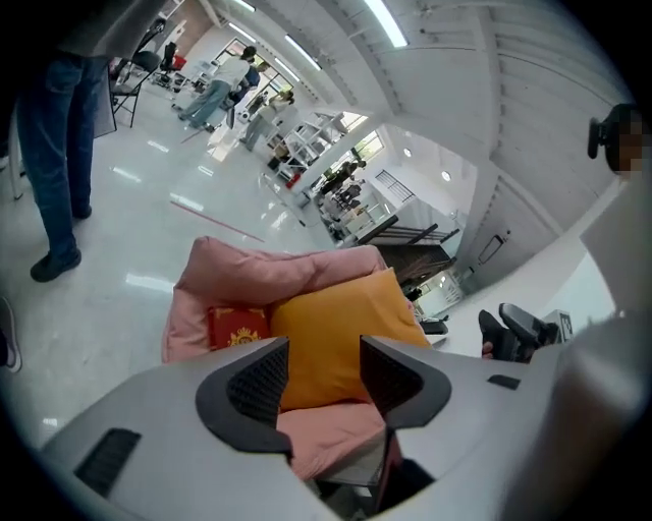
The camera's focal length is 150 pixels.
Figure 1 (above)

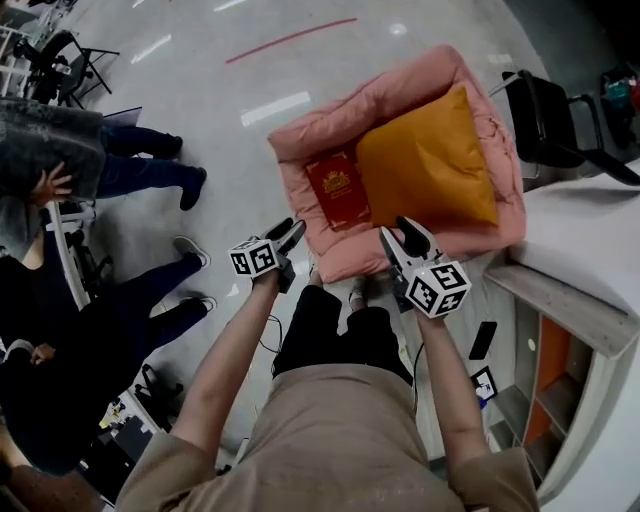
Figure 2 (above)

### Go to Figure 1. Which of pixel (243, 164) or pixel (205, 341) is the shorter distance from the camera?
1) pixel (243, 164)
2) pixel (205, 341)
2

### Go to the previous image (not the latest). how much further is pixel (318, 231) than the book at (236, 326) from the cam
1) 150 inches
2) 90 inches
2

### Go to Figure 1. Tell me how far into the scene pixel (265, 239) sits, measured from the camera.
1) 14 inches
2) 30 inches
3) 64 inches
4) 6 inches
3

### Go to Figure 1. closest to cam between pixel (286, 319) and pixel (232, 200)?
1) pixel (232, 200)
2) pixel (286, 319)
2

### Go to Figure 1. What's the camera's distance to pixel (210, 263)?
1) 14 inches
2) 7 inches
1

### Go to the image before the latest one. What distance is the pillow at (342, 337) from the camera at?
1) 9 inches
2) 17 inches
2

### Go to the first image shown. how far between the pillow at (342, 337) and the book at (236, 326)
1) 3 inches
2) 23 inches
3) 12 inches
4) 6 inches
3

